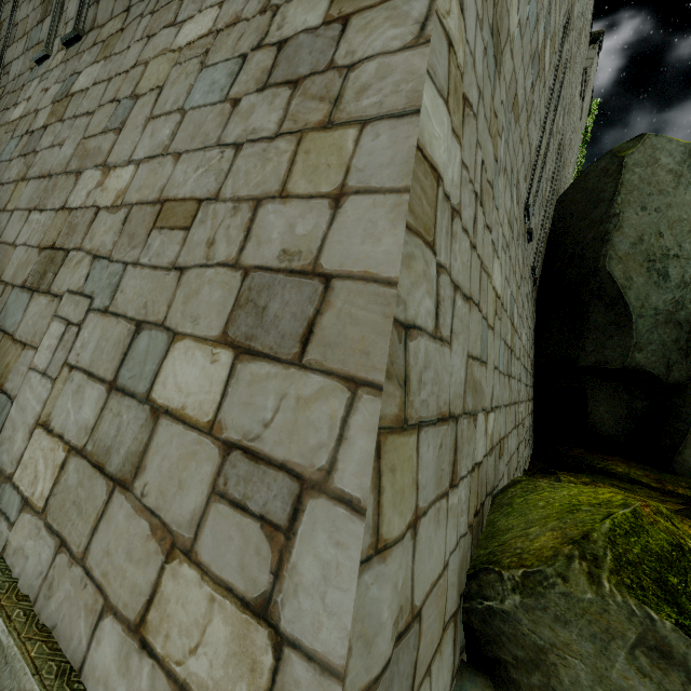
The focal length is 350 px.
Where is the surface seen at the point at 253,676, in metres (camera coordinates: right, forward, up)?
(-0.27, 1.00, -0.96)

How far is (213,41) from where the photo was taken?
2.44 metres

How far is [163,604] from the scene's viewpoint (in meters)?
1.23

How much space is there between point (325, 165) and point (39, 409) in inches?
84.5

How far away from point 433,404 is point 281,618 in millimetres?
905

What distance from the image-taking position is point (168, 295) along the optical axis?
176cm

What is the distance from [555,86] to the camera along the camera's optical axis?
20.7 ft

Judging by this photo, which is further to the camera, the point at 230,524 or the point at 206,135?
the point at 206,135

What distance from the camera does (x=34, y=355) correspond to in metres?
2.28

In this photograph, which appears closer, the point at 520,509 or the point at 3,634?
the point at 3,634

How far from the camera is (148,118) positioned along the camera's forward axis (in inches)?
101

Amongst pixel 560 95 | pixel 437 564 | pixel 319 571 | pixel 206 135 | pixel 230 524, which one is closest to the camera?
pixel 319 571

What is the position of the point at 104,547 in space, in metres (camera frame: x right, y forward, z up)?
(-1.01, 1.44, -0.84)

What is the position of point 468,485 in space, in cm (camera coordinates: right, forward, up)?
(77, 218, -88)

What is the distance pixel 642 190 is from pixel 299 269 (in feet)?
36.5

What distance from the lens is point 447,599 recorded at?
1.78m

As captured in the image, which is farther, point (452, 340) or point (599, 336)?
point (599, 336)

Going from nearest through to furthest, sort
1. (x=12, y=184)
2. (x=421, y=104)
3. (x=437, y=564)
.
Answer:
1. (x=421, y=104)
2. (x=437, y=564)
3. (x=12, y=184)

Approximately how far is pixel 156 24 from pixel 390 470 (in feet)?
14.0

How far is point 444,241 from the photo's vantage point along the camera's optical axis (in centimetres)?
158

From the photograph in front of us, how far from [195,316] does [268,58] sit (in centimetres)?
160

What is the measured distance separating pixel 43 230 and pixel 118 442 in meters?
2.38

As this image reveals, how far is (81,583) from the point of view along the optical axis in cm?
145
